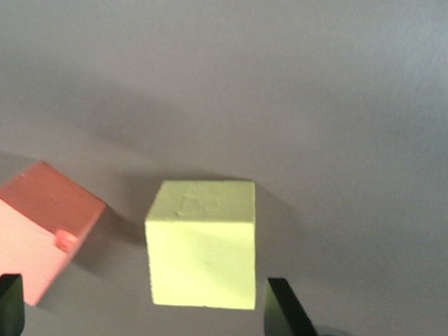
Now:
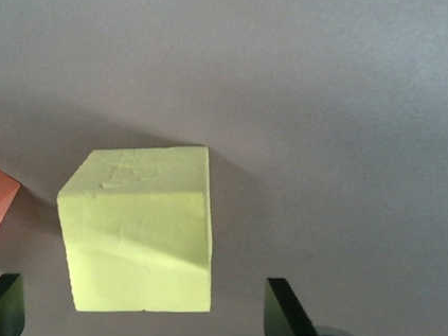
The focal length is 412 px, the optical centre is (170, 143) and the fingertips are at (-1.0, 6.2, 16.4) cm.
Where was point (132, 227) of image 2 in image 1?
[199, 245]
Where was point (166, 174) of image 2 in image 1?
[224, 205]
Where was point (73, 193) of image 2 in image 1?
[157, 218]
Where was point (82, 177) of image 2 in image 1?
[161, 205]
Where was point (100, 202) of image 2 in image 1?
[176, 226]
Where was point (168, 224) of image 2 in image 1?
[225, 244]
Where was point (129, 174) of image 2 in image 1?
[196, 204]
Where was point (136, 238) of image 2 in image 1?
[201, 253]
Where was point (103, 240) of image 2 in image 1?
[178, 253]
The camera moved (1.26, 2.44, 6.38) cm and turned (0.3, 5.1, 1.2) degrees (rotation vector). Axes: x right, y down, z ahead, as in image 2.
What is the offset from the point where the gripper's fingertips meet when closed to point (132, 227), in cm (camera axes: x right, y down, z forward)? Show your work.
Same point in image 1: (199, 245)
Lens distortion: small
Corrected for the turn = (199, 245) rotated by (-0.3, -5.1, -1.2) degrees = (164, 247)
Disparity in x = 164 - 132 = 32 px
Pixels from centre = 164 - 170 = -6 px
Depth = (focal length * move right - pixels from centre * move ahead) / disparity = (412 * 1.26 - (-6) * 6.38) / 32 = (519.12 - (-38.28)) / 32 = 557.4 / 32 = 17.4 cm
Right of the camera = (x - centre x) * depth / focal length = (132 - 170) * 17.4 / 412 = -1.6 cm
Down from the camera = (y - centre y) * depth / focal length = (227 - 143) * 17.4 / 412 = 3.5 cm
From the fingertips = (right, down, depth) - fingertips = (-1.6, 3.5, 17.4) - (-1.0, 6.2, 16.4) = (-0.6, -2.7, 1.0) cm
Would closing now pinch that exact spot? no
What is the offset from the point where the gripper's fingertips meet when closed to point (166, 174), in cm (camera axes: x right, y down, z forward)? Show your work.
Same point in image 1: (224, 205)
Lens distortion: small
Corrected for the turn = (224, 205) rotated by (-0.3, -5.1, -1.2) degrees = (188, 206)
Disparity in y = 206 - 174 = 32 px
Pixels from centre = 206 - 143 = 63 px
Depth = (focal length * move down - pixels from centre * move ahead) / disparity = (412 * 2.44 - 63 * 6.38) / 32 = (1005.28 - 401.94) / 32 = 603.34 / 32 = 18.9 cm
Right of the camera = (x - centre x) * depth / focal length = (166 - 170) * 18.9 / 412 = -0.2 cm
Down from the camera = (y - centre y) * depth / focal length = (174 - 143) * 18.9 / 412 = 1.4 cm
From the fingertips = (right, down, depth) - fingertips = (-0.2, 1.4, 18.9) - (-1.0, 6.2, 16.4) = (0.8, -4.8, 2.5) cm
Would closing now pinch that exact spot? no
